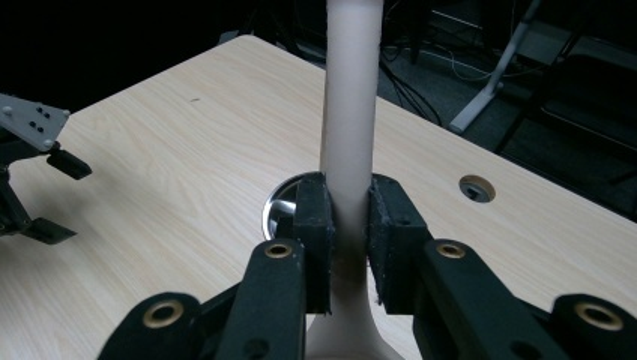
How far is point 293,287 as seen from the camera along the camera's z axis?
6.1 centimetres

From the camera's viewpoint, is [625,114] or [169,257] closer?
[169,257]

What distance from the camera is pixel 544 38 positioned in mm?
1382

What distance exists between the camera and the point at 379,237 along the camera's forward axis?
0.082 metres

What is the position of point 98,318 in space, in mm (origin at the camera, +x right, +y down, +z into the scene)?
(-218, 138, 322)

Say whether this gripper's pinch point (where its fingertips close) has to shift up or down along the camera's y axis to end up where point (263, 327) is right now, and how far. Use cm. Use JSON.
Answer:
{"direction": "down", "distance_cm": 1.7}

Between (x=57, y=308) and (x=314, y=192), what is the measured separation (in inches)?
14.73

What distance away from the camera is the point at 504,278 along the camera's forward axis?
0.371 metres

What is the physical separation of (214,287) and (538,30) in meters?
1.655

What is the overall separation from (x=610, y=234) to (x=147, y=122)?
2.198ft

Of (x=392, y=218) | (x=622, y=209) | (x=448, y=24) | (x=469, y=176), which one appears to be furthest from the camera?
(x=448, y=24)

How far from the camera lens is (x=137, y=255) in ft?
1.200

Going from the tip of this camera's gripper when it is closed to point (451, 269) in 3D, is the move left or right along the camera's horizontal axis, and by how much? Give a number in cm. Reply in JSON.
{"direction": "right", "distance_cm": 1.8}

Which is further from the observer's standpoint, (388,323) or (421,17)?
(421,17)

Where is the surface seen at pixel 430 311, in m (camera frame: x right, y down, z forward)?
(0.024, 0.028, 0.070)

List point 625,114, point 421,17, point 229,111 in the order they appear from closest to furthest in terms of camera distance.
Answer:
point 229,111, point 625,114, point 421,17

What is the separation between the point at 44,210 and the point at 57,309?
0.456 feet

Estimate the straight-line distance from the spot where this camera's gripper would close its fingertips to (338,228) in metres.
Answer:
0.021

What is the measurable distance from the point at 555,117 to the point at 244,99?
956 mm

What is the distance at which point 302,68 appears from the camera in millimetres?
625

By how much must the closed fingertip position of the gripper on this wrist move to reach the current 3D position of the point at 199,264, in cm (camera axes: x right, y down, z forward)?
(-14.1, 8.9, 25.1)

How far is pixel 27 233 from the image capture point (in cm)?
30.7

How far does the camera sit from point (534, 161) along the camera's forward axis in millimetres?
1439

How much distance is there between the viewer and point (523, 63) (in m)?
1.770

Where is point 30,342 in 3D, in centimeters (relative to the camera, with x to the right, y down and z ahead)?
(-27.0, 15.4, 30.6)

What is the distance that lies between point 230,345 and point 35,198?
1.633ft
